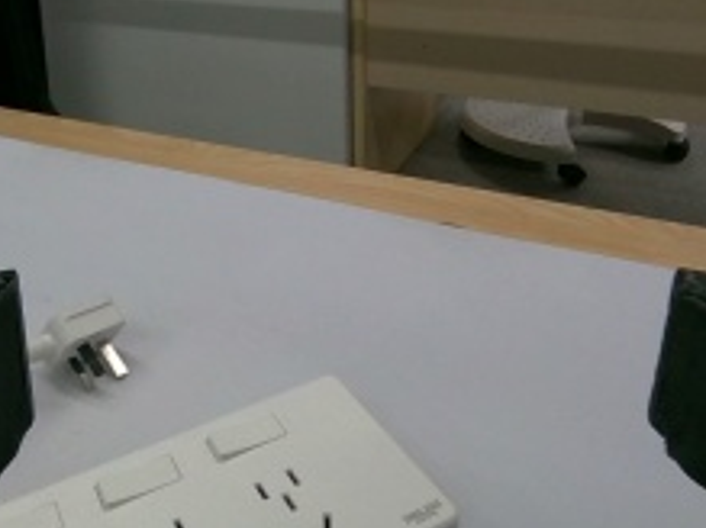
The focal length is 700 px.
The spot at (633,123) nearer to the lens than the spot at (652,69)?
No.

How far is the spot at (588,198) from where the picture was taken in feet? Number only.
5.9

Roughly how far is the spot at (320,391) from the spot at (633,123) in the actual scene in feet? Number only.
6.4

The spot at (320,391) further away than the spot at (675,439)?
Yes.

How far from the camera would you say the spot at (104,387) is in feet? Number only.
1.1

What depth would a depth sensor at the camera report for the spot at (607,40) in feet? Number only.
4.5

